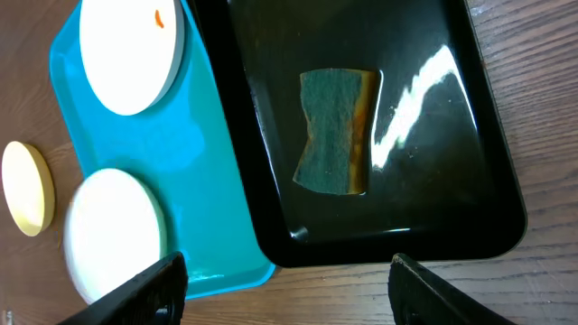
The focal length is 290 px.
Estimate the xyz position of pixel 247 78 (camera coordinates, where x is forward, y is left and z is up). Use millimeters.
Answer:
(281, 38, 80)

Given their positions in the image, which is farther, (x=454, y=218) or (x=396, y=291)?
(x=454, y=218)

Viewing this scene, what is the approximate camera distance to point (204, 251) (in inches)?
13.58

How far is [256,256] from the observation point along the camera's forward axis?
11.98 inches

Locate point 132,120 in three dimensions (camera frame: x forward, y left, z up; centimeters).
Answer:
(38.5, 20.4, 5.4)

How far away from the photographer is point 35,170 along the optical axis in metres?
0.525

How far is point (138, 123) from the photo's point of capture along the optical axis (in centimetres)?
37.9

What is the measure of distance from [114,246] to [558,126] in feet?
1.678

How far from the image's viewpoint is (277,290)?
29.9cm

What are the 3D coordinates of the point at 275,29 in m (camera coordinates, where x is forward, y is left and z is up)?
(0.261, 0.010, 0.118)

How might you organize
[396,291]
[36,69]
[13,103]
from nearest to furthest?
[396,291] < [36,69] < [13,103]

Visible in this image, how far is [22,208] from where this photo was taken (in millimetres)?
590

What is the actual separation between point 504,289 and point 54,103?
0.649 meters

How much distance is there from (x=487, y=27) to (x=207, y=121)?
0.255m

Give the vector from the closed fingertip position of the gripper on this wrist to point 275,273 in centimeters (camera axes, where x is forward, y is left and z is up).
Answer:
(20.3, 1.1, -8.0)

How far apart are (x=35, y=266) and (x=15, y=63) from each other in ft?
1.382

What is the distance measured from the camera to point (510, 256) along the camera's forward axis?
0.195 meters

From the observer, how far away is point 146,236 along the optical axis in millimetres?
388

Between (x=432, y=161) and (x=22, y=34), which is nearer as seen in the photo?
(x=432, y=161)

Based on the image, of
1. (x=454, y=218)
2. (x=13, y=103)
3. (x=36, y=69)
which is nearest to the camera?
(x=454, y=218)

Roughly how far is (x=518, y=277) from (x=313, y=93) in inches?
7.43

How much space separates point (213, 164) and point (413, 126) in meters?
0.204

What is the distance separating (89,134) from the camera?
0.444m

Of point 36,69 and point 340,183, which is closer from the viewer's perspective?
point 340,183

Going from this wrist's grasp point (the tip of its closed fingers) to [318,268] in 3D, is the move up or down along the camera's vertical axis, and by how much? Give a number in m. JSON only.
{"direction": "down", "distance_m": 0.065}

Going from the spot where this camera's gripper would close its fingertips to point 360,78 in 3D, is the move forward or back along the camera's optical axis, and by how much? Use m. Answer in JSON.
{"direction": "forward", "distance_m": 0.111}

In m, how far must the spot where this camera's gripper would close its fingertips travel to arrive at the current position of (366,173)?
0.155
